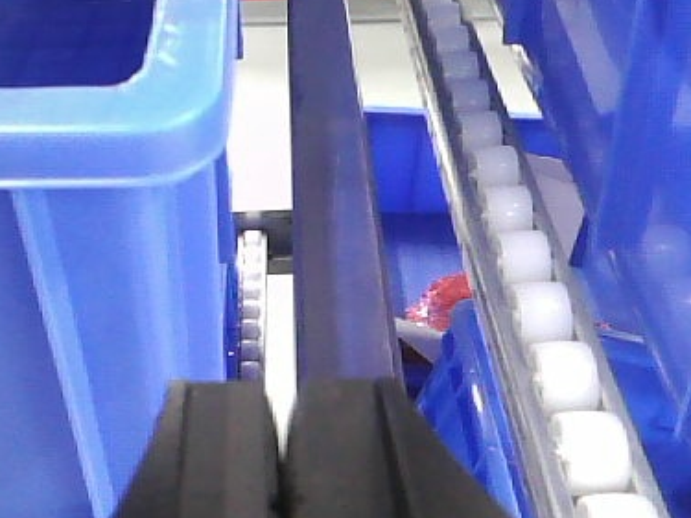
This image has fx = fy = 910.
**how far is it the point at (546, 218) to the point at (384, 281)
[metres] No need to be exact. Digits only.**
0.11

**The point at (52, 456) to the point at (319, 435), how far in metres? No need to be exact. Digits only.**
0.18

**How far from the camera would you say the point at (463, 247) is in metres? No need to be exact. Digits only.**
0.46

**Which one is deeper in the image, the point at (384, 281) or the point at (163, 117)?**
point at (384, 281)

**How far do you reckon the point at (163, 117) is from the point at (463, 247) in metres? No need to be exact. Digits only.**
0.30

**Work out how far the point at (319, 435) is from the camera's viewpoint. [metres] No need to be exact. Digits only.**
0.10

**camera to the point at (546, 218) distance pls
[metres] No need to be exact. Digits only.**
0.45

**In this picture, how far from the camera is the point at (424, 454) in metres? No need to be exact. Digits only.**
0.10

